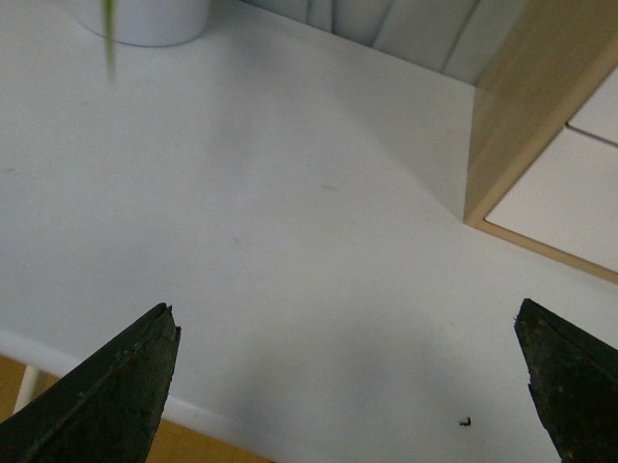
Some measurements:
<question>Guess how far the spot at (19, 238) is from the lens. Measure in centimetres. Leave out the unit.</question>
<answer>27.0</answer>
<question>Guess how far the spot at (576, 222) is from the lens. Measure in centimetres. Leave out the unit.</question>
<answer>33.3</answer>
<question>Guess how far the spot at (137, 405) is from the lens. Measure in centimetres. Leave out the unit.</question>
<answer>7.9</answer>
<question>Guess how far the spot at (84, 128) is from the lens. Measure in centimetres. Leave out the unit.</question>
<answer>35.1</answer>
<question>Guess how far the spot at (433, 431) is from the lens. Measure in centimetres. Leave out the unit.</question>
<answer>24.6</answer>
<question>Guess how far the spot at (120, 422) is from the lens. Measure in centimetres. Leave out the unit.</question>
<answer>7.4</answer>
